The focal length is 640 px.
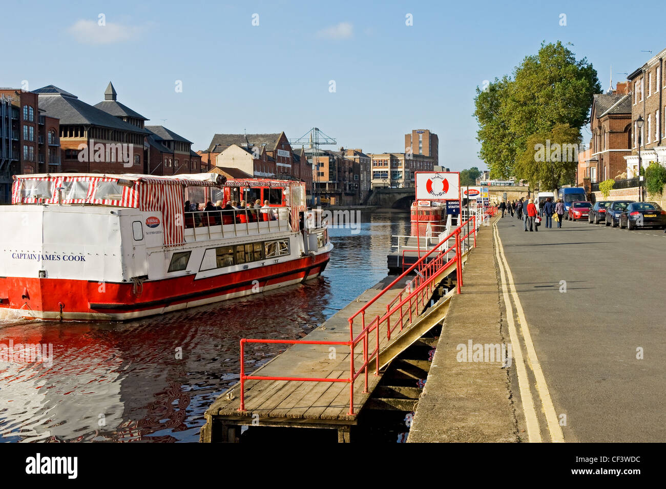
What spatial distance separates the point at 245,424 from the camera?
30.1 feet

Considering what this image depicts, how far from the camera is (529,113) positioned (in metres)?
77.0

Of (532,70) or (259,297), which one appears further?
(532,70)

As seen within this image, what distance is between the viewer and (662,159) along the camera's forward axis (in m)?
48.7

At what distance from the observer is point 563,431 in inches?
241

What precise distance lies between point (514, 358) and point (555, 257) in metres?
15.3

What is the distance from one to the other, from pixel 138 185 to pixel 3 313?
237 inches

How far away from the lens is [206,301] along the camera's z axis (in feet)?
80.5

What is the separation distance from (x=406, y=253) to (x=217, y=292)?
11.0 metres

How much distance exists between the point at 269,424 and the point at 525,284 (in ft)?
30.9

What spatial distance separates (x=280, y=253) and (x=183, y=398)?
17294mm

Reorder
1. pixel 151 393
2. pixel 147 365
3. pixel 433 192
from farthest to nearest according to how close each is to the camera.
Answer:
pixel 433 192 → pixel 147 365 → pixel 151 393

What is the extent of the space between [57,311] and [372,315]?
10.3m

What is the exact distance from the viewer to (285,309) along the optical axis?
24891 millimetres

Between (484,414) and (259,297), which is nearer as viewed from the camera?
(484,414)

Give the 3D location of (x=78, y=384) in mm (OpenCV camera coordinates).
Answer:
(-5679, 3117, 14305)

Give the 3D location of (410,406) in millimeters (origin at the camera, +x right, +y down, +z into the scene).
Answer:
(1267, 2642, 10477)

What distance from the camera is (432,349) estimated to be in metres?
15.7

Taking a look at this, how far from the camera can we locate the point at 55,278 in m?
20.3

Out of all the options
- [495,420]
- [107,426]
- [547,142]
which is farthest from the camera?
[547,142]

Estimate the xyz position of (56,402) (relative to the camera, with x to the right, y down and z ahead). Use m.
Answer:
(-5.56, 3.17, 12.91)

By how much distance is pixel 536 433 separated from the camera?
20.0ft
